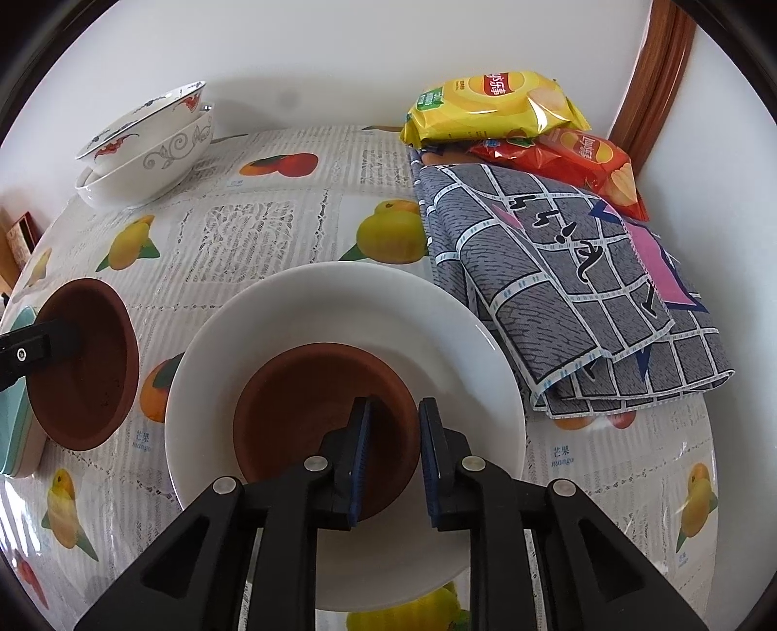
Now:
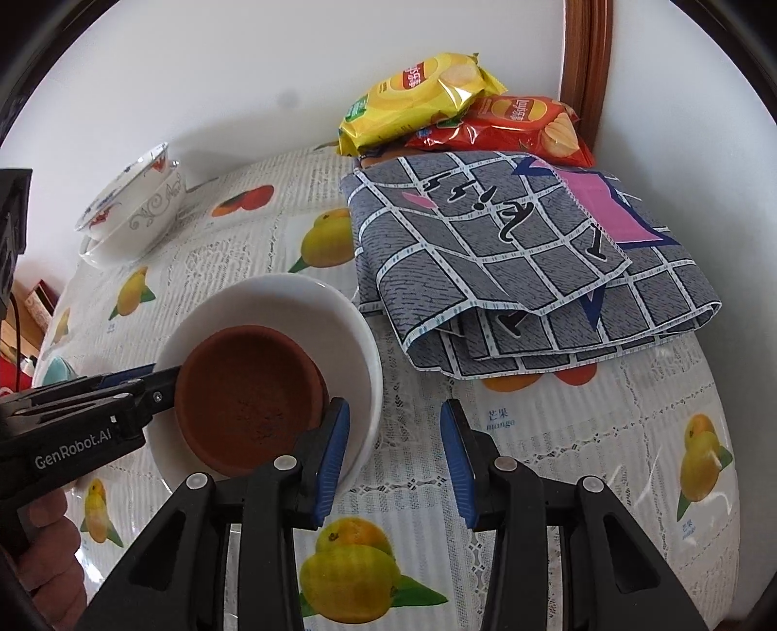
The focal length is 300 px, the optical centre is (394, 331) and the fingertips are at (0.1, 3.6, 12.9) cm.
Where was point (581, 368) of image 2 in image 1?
[626, 414]
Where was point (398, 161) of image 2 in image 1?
[482, 168]
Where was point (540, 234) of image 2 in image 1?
[607, 280]
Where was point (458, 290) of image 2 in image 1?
[588, 335]
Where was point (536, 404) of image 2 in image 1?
[590, 443]
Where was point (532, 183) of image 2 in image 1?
[603, 227]
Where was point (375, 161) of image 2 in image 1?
[440, 159]
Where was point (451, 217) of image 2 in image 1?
[537, 244]
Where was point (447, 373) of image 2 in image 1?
[547, 413]
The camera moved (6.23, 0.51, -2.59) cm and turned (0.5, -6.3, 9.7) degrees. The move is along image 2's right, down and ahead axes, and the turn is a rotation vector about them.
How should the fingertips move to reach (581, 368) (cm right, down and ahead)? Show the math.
Match in image 1: (626, 414)
Lens distortion: too large to triangulate
Estimated depth ≈ 16.0 cm
Right of the camera ≈ 11.7 cm
Down from the camera ≈ 2.3 cm
Offset = (right, down, depth) − fingertips = (11.7, 2.3, 16.0) − (0.1, 3.6, 12.9) = (11.6, -1.3, 3.1) cm
Would closing now pinch that exact spot? no
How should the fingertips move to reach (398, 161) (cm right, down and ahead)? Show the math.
Match in image 1: (482, 168)
Lens distortion: too large to triangulate
Estimated depth ≈ 21.7 cm
Right of the camera ≈ 0.3 cm
Down from the camera ≈ -13.9 cm
Offset = (right, down, depth) − fingertips = (0.3, -13.9, 21.7) − (0.1, 3.6, 12.9) = (0.2, -17.5, 8.8) cm
Would closing now pinch that exact spot? no
